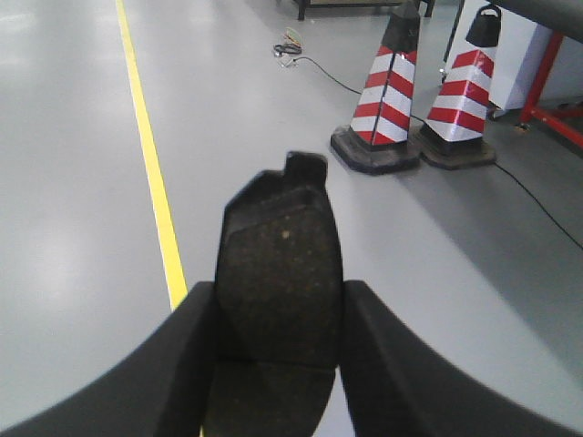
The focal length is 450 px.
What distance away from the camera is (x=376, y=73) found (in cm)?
192.7

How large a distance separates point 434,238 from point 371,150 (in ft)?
1.700

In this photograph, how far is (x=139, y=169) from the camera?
190.1 centimetres

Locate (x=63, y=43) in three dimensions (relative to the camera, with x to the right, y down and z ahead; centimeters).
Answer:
(-142.4, -103.6, 299.1)

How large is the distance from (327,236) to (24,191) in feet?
6.253

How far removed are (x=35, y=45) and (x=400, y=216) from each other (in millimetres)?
2589

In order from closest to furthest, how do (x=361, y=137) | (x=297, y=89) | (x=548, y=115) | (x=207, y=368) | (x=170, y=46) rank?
(x=207, y=368) < (x=361, y=137) < (x=548, y=115) < (x=297, y=89) < (x=170, y=46)

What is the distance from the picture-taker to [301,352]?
125 millimetres

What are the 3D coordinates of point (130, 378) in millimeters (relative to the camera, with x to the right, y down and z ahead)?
(-27, 32, 82)

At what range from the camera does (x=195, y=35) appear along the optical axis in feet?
10.770

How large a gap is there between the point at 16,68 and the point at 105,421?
10.132 ft

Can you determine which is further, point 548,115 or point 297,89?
point 297,89

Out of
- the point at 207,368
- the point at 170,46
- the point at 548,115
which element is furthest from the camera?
the point at 170,46

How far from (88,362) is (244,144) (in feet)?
3.996

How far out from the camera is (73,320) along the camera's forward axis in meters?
1.299

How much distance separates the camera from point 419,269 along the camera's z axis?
1.567m

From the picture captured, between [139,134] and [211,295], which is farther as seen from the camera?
[139,134]

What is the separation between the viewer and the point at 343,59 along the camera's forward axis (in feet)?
10.253

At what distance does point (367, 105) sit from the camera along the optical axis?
2007mm

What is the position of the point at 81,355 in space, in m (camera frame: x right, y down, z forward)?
(-0.528, 0.418, 1.212)

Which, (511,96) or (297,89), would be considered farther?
(297,89)

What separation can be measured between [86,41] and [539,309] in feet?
9.890

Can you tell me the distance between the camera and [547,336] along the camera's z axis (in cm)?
138.1
